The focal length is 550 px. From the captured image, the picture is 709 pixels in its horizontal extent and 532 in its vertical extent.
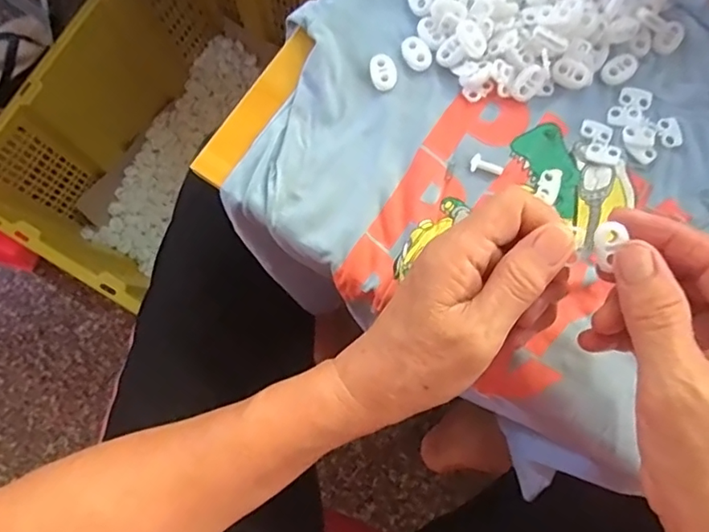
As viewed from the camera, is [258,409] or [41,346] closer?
[258,409]

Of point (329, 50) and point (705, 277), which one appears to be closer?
point (705, 277)

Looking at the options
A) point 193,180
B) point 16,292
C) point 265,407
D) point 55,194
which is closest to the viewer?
point 265,407

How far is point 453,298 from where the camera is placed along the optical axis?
0.813ft

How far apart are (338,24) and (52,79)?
0.495 metres

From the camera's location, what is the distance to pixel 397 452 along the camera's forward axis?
2.691ft

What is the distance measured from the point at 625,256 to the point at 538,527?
266 mm

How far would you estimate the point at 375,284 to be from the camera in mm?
320

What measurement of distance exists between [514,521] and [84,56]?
0.716 meters

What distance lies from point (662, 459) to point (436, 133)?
209 millimetres

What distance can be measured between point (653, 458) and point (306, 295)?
0.258m

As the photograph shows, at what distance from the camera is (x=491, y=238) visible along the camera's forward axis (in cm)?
25.1

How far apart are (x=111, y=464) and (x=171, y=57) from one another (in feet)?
2.428

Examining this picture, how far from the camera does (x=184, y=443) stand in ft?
0.905

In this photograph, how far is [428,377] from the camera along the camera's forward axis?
0.819 feet

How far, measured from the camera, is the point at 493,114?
0.340 meters

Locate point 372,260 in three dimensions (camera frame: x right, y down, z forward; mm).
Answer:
(11, -3, 323)

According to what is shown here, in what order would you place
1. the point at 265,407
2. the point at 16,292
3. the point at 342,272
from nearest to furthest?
the point at 265,407, the point at 342,272, the point at 16,292

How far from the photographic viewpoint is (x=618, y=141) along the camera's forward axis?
1.088ft

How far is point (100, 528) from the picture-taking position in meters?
0.260

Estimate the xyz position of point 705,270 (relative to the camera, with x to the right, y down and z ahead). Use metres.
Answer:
(0.144, 0.002, 0.228)

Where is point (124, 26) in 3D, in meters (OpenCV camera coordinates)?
(-0.309, -0.322, 0.743)

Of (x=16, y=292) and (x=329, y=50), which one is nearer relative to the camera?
(x=329, y=50)
